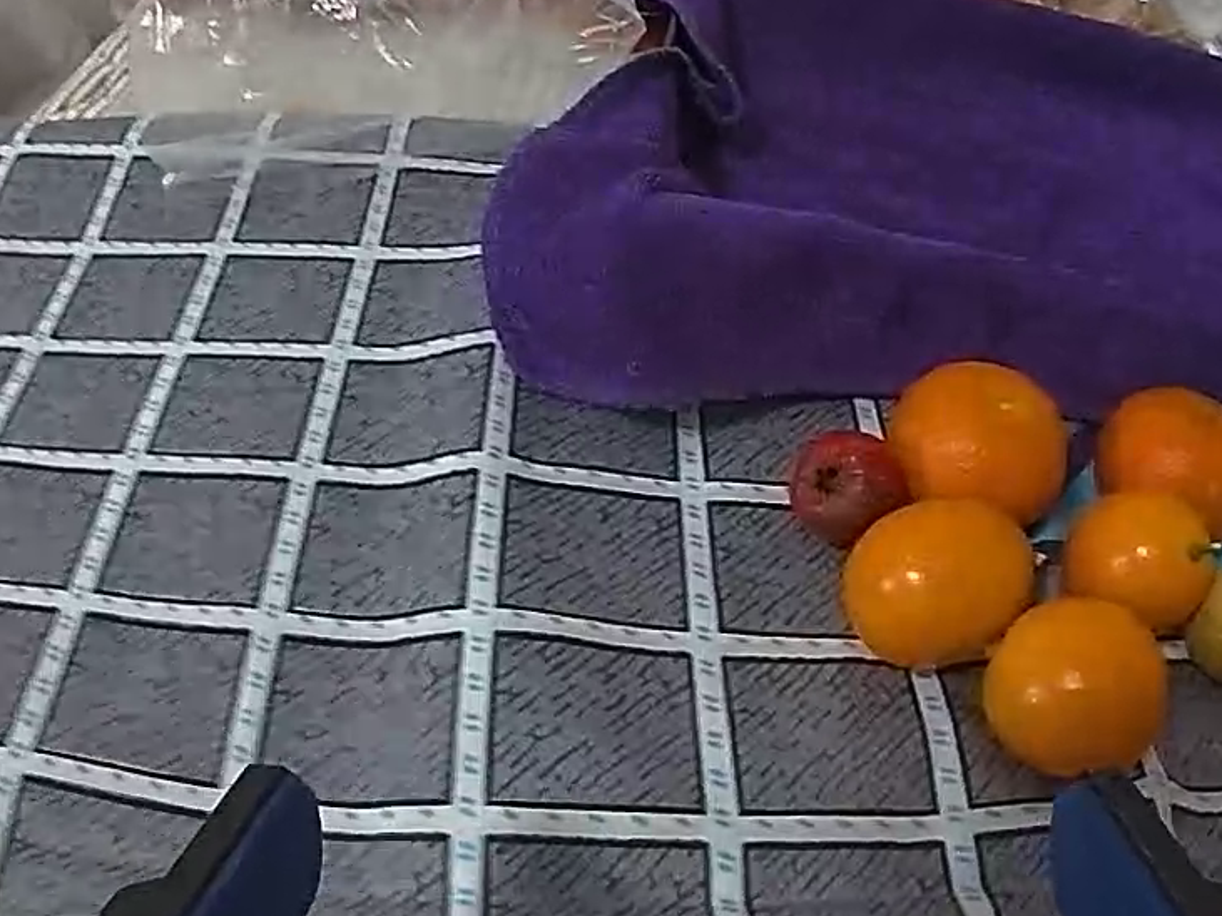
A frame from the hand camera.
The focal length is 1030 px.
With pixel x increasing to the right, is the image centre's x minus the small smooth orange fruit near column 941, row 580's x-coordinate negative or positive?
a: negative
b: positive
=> a
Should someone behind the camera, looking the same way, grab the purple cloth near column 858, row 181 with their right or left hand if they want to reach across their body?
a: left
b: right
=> a
